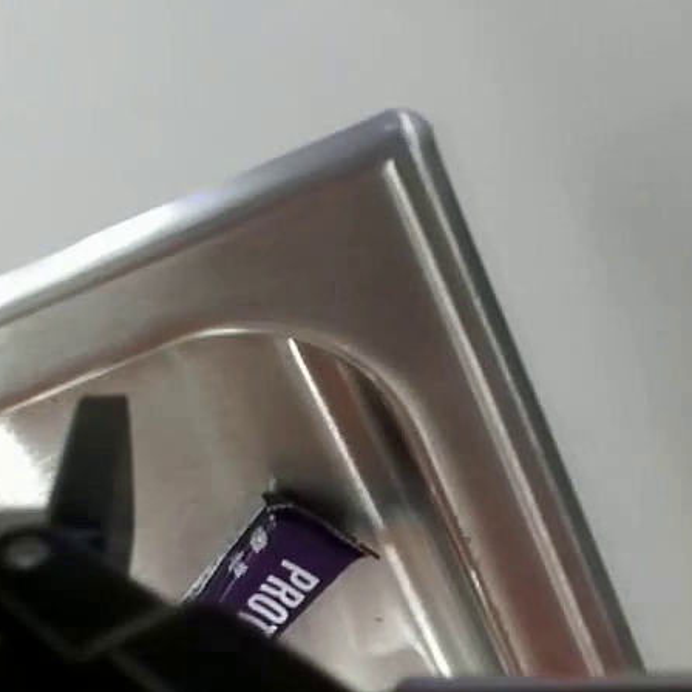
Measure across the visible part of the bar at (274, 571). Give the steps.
Real span: about 2.8 cm
Edge pixels: (236, 540), (313, 603)
Span in the image = sqrt((313 - 236)^2 + (603 - 540)^2) = 99 px
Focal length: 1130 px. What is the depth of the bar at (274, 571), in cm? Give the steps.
Depth = focal length * real span / span in the image = 1130 * 2.8 / 99 = 32.0 cm
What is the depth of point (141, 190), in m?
0.281
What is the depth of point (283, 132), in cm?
27.3
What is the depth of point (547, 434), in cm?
29.7
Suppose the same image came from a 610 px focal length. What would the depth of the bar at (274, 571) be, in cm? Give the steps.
Depth = focal length * real span / span in the image = 610 * 2.8 / 99 = 17.3 cm
